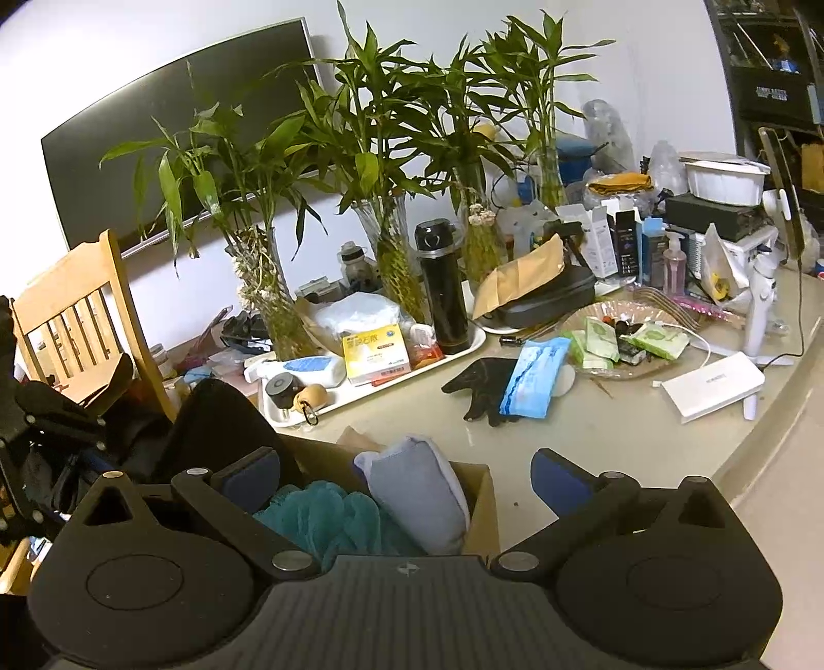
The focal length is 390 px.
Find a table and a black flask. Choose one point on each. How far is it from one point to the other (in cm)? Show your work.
Table: at (593, 438), depth ≈ 45.1 cm
Black flask: at (444, 289), depth ≈ 64.9 cm
Offset across the image ≈ 28.3 cm
Depth offset = 64.9 - 45.1 = 19.8 cm
Straight-line distance = √(offset across the image² + depth offset²) = √(28.3² + 19.8²) = 34.5 cm
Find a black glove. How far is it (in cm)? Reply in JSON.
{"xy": [482, 384], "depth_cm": 58.1}
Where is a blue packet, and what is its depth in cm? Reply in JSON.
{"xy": [533, 379], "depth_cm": 51.0}
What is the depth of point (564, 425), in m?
0.49
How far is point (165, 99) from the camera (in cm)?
78.1
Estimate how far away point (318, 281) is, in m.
1.17
